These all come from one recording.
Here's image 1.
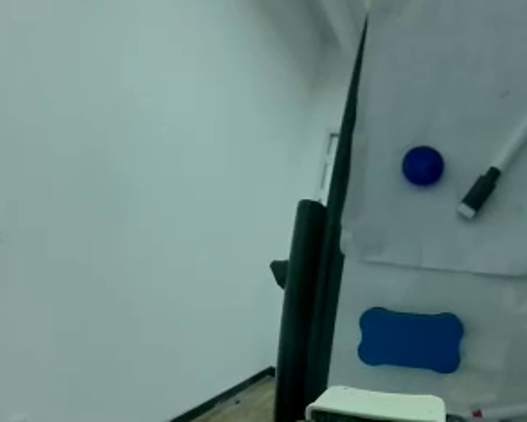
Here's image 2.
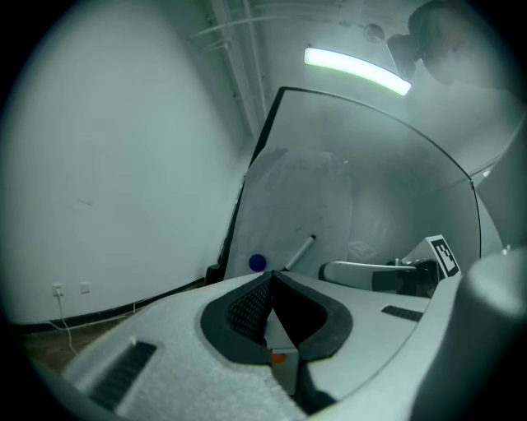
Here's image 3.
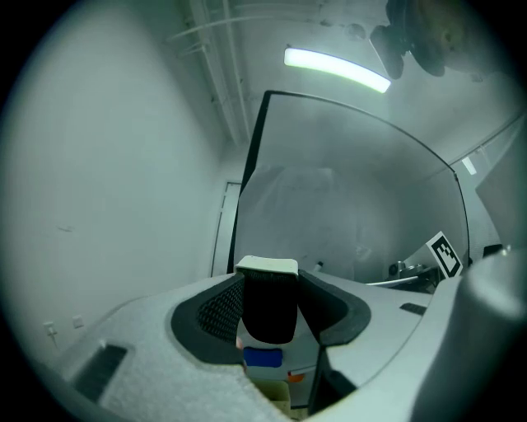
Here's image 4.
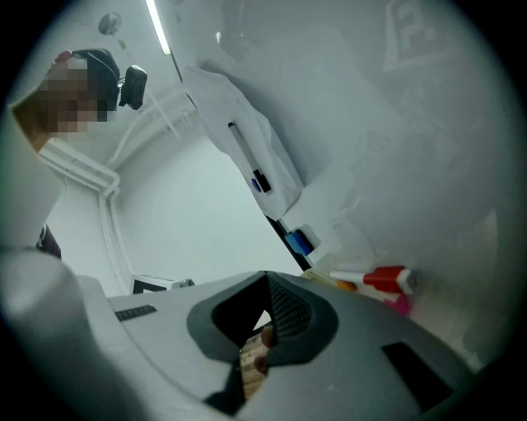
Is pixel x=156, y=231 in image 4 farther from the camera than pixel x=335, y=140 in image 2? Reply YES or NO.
YES.
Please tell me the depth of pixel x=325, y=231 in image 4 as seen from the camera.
10.8 cm.
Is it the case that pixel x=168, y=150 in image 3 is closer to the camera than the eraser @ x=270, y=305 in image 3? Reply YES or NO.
NO.
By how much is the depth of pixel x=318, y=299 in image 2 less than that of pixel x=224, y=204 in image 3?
233.8 cm.
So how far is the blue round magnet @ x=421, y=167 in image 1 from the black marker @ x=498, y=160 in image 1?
5.5 cm.
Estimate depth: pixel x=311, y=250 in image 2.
20.4 cm.
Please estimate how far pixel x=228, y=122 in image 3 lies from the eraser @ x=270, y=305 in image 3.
271.5 cm.
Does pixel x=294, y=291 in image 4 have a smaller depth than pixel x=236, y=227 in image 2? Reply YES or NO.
YES.
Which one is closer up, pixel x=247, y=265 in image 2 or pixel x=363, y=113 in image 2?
Pixel x=247, y=265 in image 2.
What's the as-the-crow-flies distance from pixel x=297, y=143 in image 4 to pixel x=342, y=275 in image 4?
13.8 cm.
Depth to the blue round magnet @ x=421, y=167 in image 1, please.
16.6 cm.
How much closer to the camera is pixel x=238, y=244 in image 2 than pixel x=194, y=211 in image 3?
162.0 cm.
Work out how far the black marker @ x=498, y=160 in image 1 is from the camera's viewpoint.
14.0 cm.
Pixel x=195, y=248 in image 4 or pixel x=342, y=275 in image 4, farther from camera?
Pixel x=195, y=248 in image 4.
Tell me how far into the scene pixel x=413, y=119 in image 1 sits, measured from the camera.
18.4 cm.
